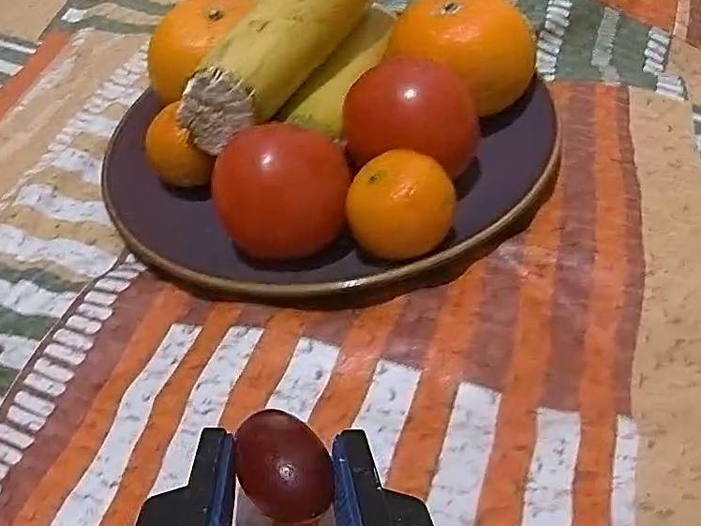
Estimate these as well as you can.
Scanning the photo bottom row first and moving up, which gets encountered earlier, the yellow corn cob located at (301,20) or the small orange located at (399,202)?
The small orange
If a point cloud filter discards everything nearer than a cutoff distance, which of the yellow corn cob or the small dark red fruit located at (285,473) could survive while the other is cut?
The yellow corn cob
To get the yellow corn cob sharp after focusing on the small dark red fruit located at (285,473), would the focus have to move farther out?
Yes
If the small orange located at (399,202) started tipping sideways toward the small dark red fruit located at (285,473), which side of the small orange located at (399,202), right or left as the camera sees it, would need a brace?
Left
